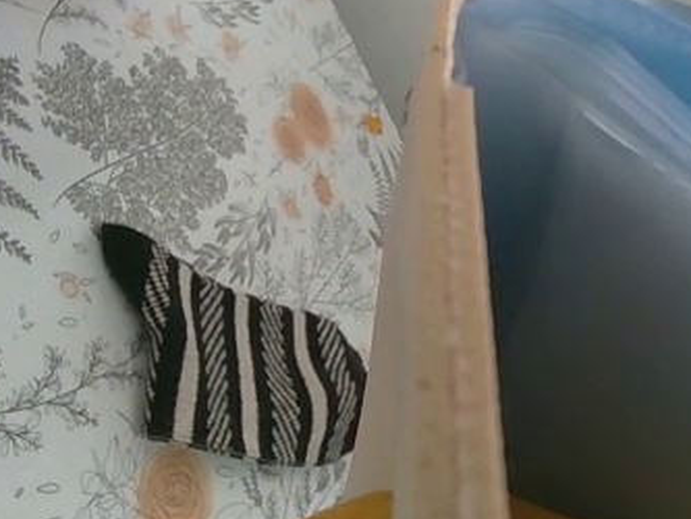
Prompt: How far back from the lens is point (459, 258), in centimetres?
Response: around 6.5 cm

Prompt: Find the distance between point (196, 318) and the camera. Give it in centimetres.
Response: around 36.4 cm

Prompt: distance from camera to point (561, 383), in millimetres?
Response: around 78 mm

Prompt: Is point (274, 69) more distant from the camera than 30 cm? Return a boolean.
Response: true

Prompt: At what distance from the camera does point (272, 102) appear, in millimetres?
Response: around 508 mm

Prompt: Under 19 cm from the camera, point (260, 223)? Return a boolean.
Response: false

